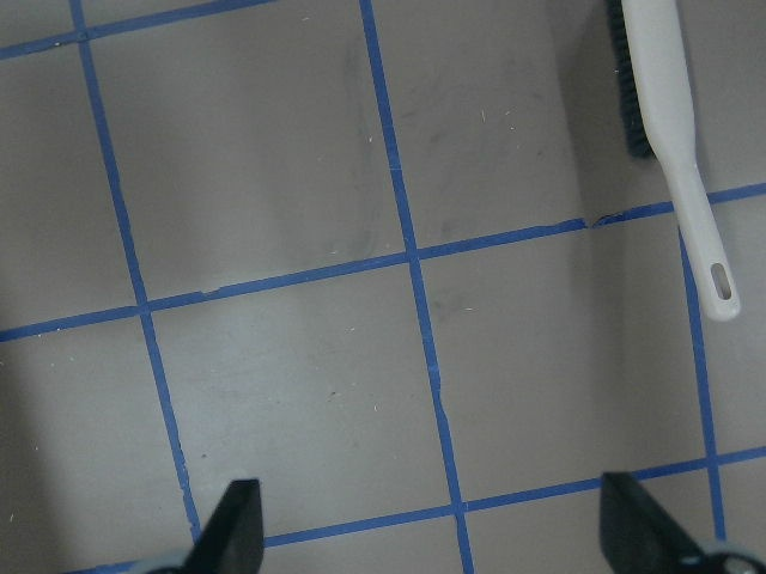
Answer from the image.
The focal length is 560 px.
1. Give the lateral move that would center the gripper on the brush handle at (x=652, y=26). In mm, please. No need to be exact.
right 187 mm
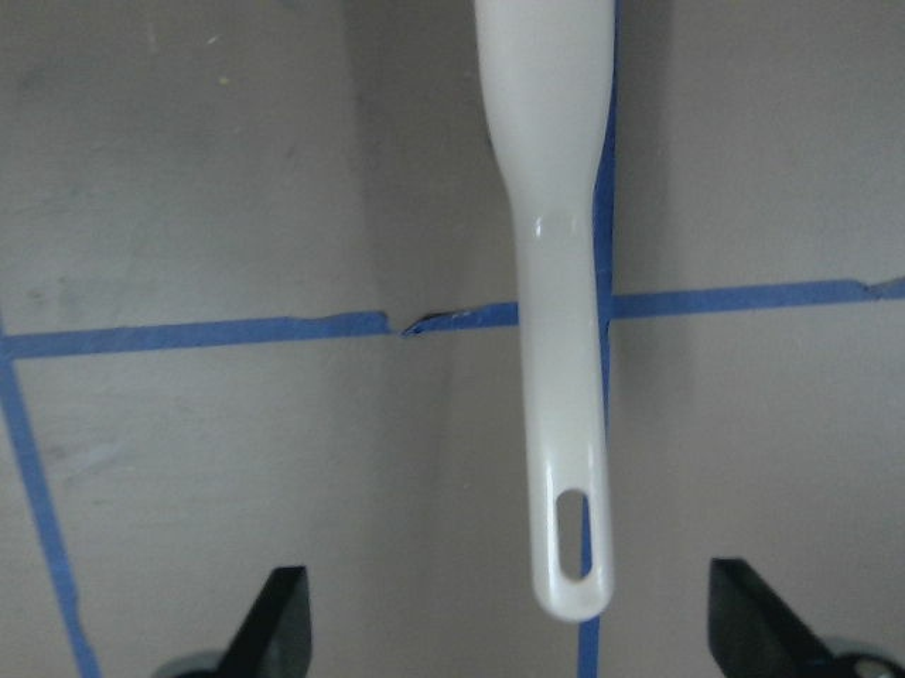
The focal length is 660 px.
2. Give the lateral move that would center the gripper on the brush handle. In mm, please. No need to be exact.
right 12 mm
